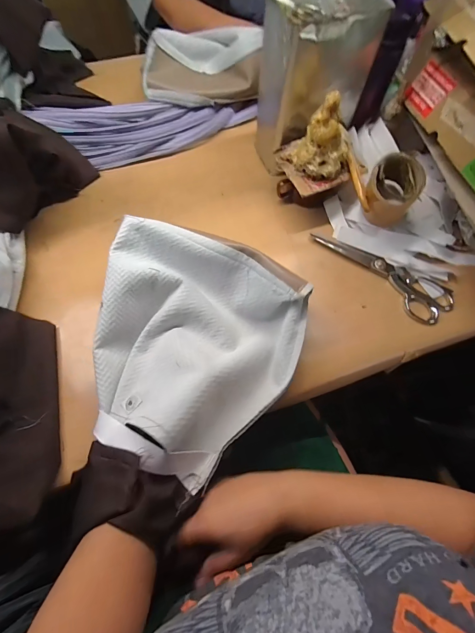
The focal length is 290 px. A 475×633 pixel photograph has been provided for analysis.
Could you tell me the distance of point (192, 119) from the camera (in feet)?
1.978

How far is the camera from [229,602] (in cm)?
19.2

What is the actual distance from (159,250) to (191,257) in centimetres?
4.5

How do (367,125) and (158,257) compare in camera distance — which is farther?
(367,125)

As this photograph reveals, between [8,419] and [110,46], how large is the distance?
2265 millimetres

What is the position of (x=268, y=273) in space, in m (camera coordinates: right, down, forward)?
(0.040, -0.056, 0.381)

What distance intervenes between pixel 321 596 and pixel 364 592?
27 mm

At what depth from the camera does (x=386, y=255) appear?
49.5 cm

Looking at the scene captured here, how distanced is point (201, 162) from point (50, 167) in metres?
0.262

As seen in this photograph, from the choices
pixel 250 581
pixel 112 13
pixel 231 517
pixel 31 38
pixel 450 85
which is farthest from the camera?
pixel 112 13

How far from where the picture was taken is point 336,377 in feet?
1.503

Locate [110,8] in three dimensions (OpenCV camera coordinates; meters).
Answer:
(-0.704, -1.716, 1.629)

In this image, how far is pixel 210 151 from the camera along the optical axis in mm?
590

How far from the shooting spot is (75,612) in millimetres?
220

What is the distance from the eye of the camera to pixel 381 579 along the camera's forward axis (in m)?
0.183

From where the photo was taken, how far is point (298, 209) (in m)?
0.537

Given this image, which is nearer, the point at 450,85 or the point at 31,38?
the point at 450,85

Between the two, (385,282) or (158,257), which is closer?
(158,257)

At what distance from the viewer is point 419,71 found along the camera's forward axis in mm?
474

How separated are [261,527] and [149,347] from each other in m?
0.232

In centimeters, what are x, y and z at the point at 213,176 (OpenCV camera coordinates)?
(-4.7, -27.3, 56.9)

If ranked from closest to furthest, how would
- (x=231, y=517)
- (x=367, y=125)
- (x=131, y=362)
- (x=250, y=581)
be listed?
(x=250, y=581) < (x=231, y=517) < (x=131, y=362) < (x=367, y=125)

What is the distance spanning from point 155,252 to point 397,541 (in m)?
0.384
